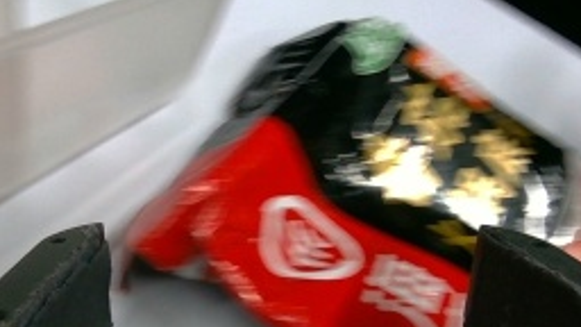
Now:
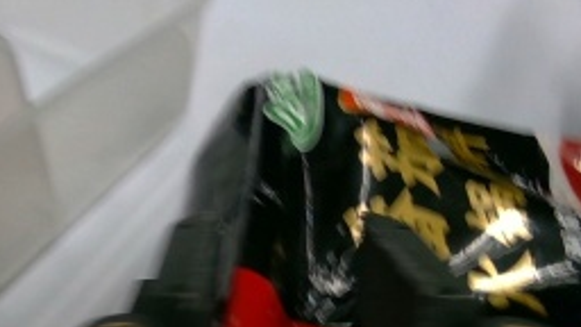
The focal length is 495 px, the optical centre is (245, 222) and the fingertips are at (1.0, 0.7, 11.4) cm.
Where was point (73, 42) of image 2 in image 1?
out of view
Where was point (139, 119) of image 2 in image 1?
[142, 78]
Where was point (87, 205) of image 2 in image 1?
[59, 162]
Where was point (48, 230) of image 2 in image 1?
[8, 181]
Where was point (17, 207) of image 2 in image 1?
out of view
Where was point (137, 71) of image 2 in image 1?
[155, 25]
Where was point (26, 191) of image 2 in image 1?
out of view
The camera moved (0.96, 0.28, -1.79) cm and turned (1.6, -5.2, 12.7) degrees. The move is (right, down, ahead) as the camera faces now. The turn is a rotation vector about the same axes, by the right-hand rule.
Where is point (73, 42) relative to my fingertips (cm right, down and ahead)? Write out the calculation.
Match in image 1: out of view, so can't triangulate
Depth ≈ 20.8 cm
Right of the camera ≈ -7.3 cm
Down from the camera ≈ -7.7 cm
Offset = (right, down, depth) - fingertips = (-7.3, -7.7, 20.8) - (1.0, 0.7, 11.4) = (-8.3, -8.4, 9.4) cm
Between the fingers? no
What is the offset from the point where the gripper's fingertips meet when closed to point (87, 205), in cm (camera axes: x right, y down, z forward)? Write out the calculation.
Match in image 1: (59, 162)
Lens distortion: small
Corrected for the turn = (59, 162) rotated by (-1.6, 5.2, -12.7) degrees = (102, 214)
Disparity in x = 102 - 87 = 15 px
Pixels from centre = 102 - 245 = -143 px
Depth = (focal length × move right - pixels from centre × move ahead) / disparity = (495 × 0.96 - (-143) × (-1.79)) / 15 = (475.2 - 255.97) / 15 = 219.23 / 15 = 14.6 cm
Right of the camera = (x - centre x) × depth / focal length = (87 - 245) × 14.6 / 495 = -4.7 cm
Down from the camera = (y - centre y) × depth / focal length = (205 - 222) × 14.6 / 495 = -0.5 cm
Offset = (right, down, depth) - fingertips = (-4.7, -0.5, 14.6) - (1.0, 0.7, 11.4) = (-5.7, -1.2, 3.2) cm
Between the fingers? no
